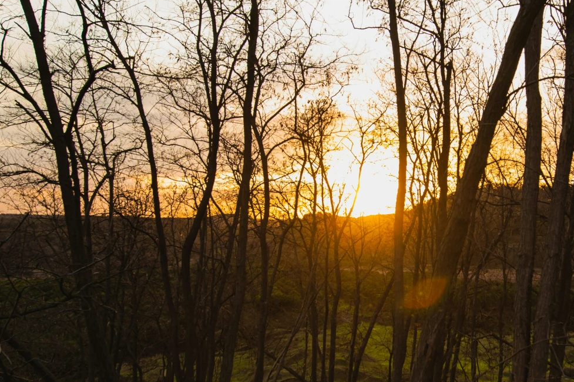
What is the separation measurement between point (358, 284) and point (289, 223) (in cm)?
351

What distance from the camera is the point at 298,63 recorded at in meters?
14.6

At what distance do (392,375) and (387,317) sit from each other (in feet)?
70.1

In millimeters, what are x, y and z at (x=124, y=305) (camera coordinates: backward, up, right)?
(-20896, -3738, -5022)

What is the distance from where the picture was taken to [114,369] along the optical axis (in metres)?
11.8

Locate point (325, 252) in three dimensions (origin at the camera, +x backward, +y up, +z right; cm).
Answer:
(-2404, -239, 159)

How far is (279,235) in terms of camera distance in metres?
26.0

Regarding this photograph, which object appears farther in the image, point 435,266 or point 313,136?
point 313,136

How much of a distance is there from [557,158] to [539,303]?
1851 millimetres

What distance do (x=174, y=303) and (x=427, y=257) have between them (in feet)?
23.3

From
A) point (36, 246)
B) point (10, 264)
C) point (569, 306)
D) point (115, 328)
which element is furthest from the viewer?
point (36, 246)

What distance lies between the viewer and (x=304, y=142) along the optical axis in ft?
61.5

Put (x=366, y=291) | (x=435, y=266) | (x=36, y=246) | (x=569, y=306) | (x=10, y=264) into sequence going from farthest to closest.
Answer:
(x=366, y=291) → (x=36, y=246) → (x=569, y=306) → (x=10, y=264) → (x=435, y=266)

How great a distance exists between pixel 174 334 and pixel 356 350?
9.63m

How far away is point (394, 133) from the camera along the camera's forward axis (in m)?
19.3

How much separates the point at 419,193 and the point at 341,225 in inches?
176

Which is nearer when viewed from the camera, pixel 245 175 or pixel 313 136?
pixel 245 175

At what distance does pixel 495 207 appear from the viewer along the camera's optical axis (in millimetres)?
21948

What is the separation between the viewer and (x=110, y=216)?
16192 mm

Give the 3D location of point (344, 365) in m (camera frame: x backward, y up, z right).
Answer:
(-30.19, -8.70, 2.91)

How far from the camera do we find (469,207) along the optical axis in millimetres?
6431

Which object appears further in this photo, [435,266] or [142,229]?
[142,229]

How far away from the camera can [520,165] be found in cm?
1651
